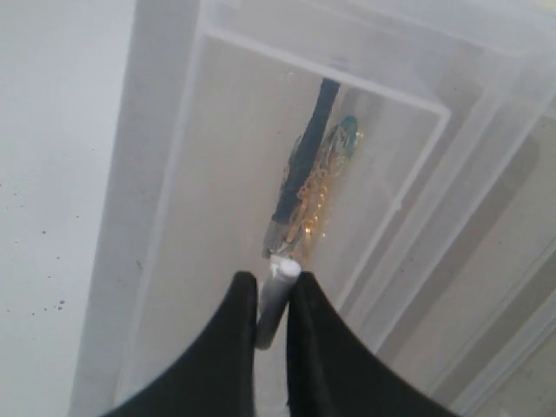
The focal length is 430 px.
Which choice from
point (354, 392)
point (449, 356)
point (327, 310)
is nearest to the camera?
point (354, 392)

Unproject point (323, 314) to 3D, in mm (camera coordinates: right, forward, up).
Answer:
(10, 93, -27)

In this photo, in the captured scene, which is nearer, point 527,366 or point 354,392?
point 354,392

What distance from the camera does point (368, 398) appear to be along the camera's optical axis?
6.4 centimetres

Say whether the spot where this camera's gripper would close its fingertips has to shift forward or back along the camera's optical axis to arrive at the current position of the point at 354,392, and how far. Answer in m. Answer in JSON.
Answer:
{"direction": "back", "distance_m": 0.055}

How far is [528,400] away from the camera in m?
0.223

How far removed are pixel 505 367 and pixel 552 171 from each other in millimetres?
102

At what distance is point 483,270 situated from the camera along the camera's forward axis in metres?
0.196

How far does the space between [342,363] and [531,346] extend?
181 millimetres

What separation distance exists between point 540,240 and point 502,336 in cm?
5.4

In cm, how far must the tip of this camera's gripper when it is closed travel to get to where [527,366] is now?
16.5

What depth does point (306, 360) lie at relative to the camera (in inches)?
3.28

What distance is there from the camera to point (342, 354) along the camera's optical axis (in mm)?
78

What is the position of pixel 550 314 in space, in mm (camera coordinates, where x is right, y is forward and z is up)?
(128, 202, -58)

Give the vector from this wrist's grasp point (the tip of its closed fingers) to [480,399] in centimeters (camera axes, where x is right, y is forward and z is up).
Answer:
(10.5, 10.2, -7.5)

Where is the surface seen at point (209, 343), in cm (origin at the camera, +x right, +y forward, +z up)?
(-1.3, 8.1, -2.9)

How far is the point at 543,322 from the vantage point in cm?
20.4

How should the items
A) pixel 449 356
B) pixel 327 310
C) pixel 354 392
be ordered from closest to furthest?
pixel 354 392 → pixel 327 310 → pixel 449 356

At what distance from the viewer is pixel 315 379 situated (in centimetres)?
7.1

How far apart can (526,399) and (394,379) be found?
202 millimetres

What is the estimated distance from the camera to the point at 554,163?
17.5 cm

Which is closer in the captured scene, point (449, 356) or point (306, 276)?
point (306, 276)

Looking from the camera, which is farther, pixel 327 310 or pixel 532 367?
pixel 532 367

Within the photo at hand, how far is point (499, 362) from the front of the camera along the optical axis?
21.4cm

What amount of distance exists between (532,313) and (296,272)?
0.500ft
